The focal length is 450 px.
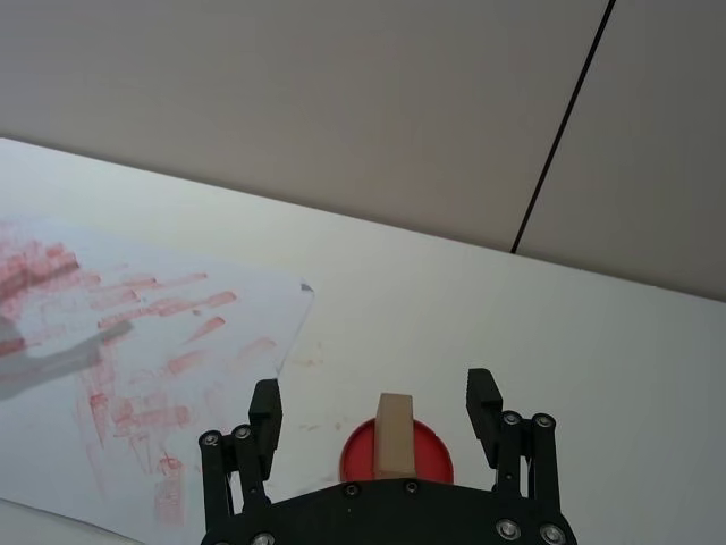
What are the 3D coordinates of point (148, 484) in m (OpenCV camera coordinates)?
(-0.116, 0.114, 0.240)

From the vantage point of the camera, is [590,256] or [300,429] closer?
[300,429]

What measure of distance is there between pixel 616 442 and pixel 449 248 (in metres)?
0.200

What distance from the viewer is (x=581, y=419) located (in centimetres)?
29.8

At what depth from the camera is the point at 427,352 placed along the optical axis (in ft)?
1.069

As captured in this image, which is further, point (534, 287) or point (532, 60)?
point (534, 287)

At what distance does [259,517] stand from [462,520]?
4.7cm

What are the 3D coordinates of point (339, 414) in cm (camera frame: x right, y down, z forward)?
(-1.4, 9.0, 28.3)

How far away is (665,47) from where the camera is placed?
295 millimetres

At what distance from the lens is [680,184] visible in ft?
1.137

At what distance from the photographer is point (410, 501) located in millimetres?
106

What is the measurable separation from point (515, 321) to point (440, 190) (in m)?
0.132

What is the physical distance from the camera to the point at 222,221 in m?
0.408

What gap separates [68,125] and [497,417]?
50.2 cm

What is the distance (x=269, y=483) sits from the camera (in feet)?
0.810

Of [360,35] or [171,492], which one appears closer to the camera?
[171,492]

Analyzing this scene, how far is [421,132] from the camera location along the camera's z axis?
1.217 ft

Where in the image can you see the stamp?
[394,438]
